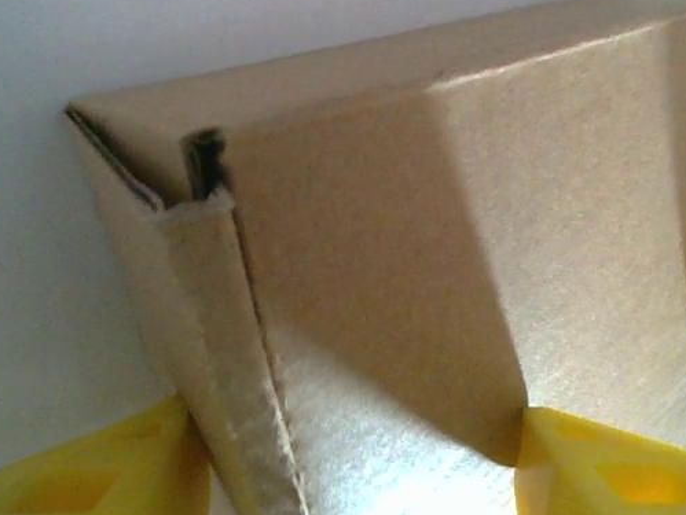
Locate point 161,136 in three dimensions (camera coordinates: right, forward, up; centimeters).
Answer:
(-1.7, 5.2, 1.2)

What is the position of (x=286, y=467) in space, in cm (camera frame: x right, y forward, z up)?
(-0.7, 6.7, -2.5)

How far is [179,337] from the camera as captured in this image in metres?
0.06

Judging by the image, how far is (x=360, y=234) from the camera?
62mm

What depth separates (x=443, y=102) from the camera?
6.3 cm

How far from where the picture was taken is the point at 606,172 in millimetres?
85

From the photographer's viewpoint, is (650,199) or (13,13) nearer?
(13,13)

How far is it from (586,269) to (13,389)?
93mm

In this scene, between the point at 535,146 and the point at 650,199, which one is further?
the point at 650,199

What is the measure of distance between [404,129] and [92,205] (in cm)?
5.0

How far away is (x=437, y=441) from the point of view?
0.266ft

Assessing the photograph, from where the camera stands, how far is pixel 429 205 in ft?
0.22

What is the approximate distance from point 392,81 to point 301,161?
1.5 cm

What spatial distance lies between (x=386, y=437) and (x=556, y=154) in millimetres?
47

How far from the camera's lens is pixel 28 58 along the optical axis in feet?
0.23

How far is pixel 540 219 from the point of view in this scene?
0.08 meters

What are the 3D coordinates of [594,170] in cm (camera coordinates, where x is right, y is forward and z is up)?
(4.0, 8.3, 1.4)

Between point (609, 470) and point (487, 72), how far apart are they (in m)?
0.05

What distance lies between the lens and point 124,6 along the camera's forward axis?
7.4 cm

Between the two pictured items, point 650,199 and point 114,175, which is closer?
point 114,175
